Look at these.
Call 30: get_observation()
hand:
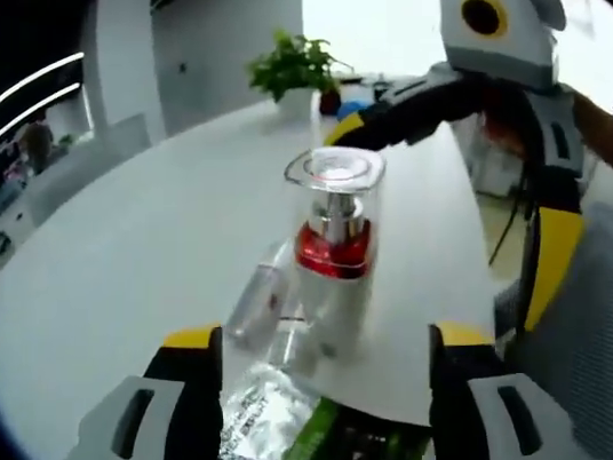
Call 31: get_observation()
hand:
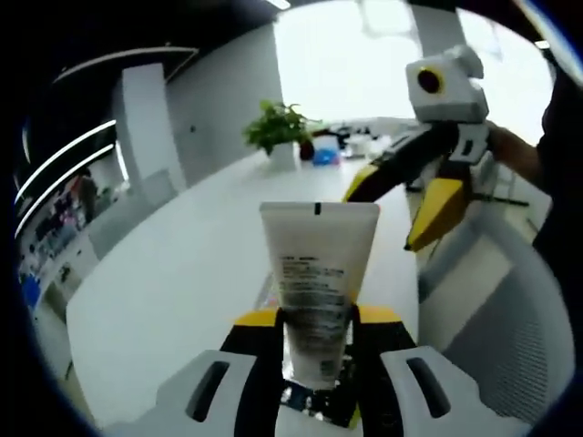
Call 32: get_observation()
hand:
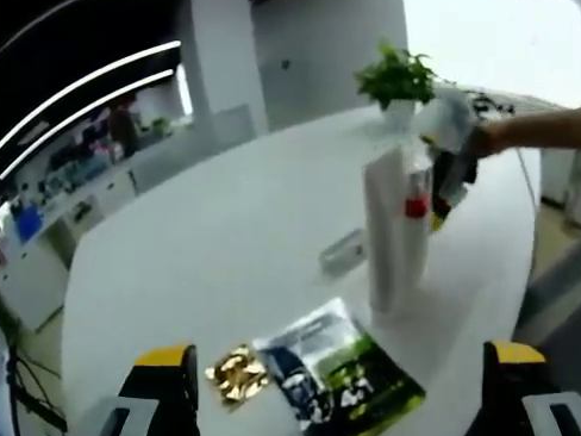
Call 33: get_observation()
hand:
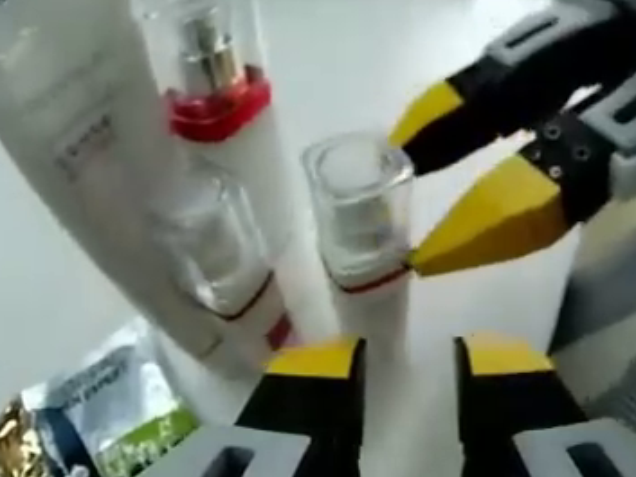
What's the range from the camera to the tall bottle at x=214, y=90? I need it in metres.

0.120 metres.

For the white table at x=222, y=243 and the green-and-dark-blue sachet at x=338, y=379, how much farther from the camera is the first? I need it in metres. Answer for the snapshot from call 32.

0.262 metres.

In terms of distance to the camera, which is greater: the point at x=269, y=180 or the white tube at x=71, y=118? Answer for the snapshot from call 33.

The point at x=269, y=180.

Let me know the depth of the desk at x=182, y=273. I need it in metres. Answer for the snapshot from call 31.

0.380 metres.

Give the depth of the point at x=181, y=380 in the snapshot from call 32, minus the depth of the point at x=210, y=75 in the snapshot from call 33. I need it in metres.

-0.044 metres.

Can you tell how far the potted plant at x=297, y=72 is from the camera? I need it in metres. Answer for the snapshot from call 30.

0.691 metres.

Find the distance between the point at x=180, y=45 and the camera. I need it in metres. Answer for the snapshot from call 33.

0.105 metres.

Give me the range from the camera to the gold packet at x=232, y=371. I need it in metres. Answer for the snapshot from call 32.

0.241 metres.

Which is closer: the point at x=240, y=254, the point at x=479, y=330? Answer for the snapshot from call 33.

The point at x=240, y=254.

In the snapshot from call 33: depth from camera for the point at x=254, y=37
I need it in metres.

0.505 metres.

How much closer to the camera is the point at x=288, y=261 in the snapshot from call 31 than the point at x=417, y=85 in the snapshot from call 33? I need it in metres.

0.273 metres.

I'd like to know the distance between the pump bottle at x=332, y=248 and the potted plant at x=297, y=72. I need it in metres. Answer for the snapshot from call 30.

0.794 metres.

